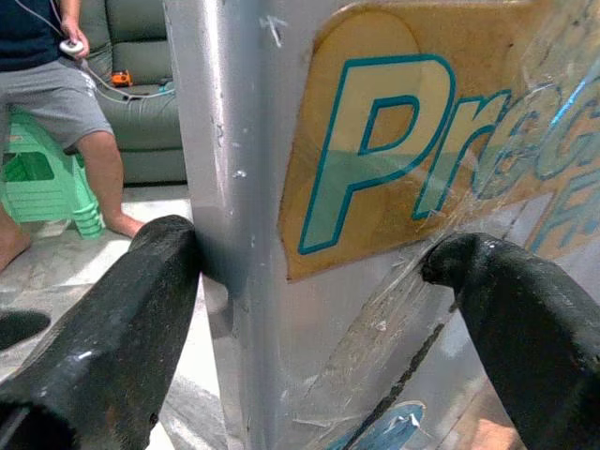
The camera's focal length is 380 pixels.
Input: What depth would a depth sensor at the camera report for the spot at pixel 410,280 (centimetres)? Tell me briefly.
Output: 10.3 cm or so.
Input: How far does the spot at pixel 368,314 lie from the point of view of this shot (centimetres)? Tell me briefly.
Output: The spot at pixel 368,314 sits about 10.3 cm away.
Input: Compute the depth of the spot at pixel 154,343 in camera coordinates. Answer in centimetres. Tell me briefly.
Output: 6.7 cm.
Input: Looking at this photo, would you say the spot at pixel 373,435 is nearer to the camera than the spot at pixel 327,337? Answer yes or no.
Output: no
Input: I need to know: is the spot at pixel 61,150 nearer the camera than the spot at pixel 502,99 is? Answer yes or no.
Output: no
